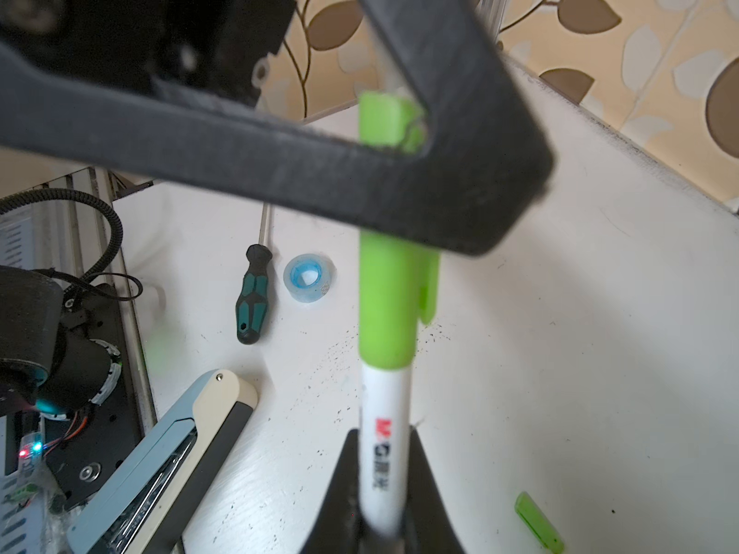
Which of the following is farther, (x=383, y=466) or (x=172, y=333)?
(x=172, y=333)

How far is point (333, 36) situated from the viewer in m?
0.499

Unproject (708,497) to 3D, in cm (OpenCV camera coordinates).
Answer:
(28.9, 17.7, 25.8)

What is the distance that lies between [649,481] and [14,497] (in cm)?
52.8

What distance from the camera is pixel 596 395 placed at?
29.9cm

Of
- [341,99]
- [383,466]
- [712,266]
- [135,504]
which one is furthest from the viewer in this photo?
[341,99]

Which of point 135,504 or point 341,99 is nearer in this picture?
point 135,504

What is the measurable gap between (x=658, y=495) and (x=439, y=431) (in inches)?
7.40

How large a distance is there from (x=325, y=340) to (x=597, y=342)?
288mm

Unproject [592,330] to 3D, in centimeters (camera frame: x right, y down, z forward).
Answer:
(24.1, 5.4, 32.9)

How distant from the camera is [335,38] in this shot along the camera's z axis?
0.502 m

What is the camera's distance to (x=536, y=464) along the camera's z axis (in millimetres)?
276

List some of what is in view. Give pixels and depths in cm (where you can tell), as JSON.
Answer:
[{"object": "screwdriver", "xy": [254, 292], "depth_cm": 33.3}, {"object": "pale blue stapler", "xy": [166, 456], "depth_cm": 25.9}, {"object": "tape roll", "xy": [307, 277], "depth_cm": 36.5}, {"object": "pen", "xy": [384, 393]}]

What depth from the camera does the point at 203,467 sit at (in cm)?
26.3

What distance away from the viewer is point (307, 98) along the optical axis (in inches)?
21.78

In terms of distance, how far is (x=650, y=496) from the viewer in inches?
10.28

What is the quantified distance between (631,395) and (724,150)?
1.188 ft

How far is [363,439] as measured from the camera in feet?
0.207
